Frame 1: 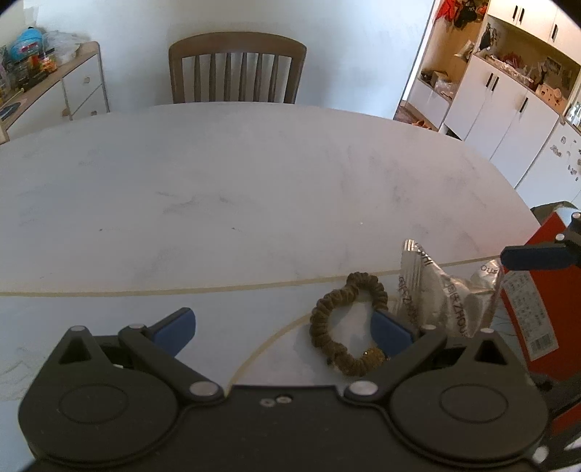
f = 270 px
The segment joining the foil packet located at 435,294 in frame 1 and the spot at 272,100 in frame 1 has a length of 0.939 m.
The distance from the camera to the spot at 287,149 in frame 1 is 0.299 m.
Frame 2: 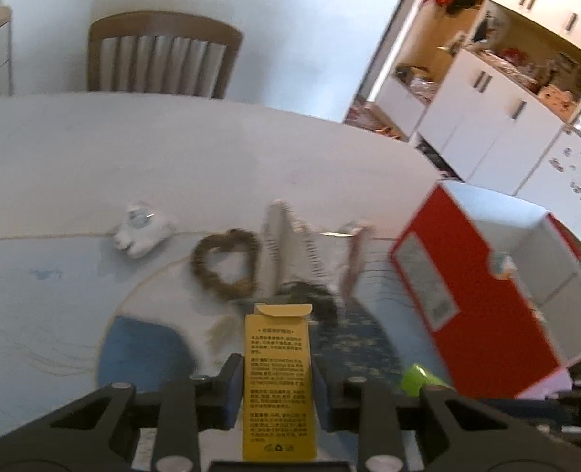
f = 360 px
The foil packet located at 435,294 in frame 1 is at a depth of 0.152 m.
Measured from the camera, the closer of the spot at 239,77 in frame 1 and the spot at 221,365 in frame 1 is the spot at 221,365 in frame 1.
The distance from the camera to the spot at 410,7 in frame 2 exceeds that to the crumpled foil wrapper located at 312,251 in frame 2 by 2.147 m.
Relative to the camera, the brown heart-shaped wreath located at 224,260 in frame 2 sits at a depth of 0.311 m.
